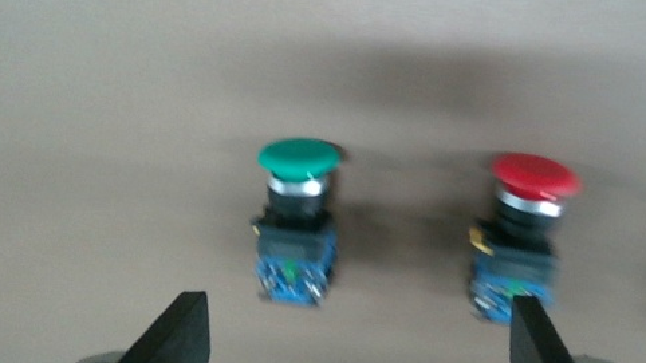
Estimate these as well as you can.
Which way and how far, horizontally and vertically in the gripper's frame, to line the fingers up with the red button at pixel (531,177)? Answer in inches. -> right 2.9 inches, up 1.0 inches
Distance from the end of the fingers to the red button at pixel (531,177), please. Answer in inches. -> roughly 4.3 inches
